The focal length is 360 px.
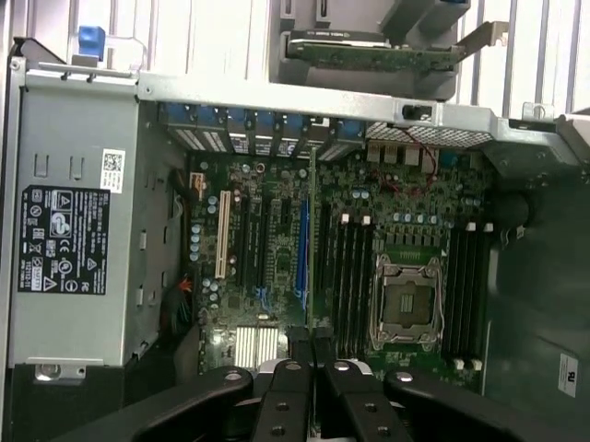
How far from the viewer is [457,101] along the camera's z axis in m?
0.41

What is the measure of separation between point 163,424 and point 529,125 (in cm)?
29.0

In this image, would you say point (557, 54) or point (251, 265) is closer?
point (251, 265)

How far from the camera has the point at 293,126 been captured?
26.1 cm

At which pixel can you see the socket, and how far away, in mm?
(406, 305), 386 mm

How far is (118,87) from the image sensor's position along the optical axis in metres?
0.21

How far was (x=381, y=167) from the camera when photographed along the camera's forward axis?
381 millimetres

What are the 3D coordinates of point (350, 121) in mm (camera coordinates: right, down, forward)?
(40, -74, 258)

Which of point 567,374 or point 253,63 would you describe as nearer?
point 567,374

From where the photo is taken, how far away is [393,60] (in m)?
0.34

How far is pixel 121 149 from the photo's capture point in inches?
8.59

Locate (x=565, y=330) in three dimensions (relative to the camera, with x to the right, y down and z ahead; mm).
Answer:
(219, 85, 289)

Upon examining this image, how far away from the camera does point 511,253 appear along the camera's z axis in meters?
0.37

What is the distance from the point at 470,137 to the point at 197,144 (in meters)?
0.24

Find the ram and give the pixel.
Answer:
[312, 250]

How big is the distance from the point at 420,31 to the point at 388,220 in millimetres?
213

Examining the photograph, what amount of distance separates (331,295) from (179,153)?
0.675ft

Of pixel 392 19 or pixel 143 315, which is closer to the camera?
pixel 143 315

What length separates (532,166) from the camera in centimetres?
29.8
